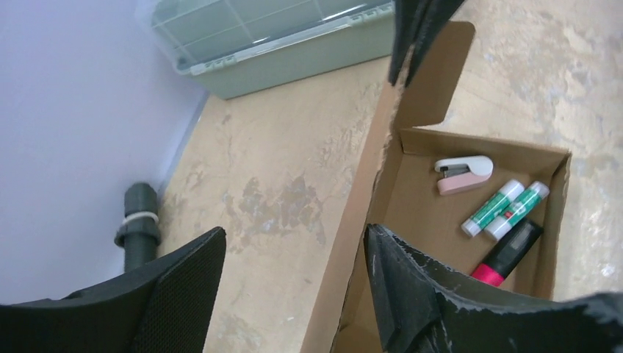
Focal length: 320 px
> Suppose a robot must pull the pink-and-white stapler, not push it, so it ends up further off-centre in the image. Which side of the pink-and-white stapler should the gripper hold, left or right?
right
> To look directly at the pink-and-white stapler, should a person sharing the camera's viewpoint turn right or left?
right
